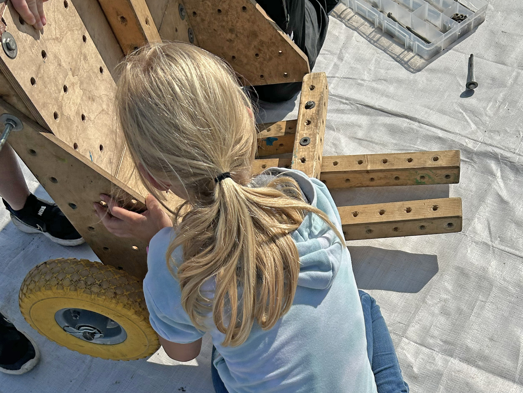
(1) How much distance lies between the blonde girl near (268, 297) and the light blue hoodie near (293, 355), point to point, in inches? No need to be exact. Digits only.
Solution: 4
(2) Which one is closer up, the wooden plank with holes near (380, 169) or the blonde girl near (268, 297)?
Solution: blonde girl
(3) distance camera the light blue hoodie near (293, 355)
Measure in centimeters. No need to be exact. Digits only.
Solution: 112
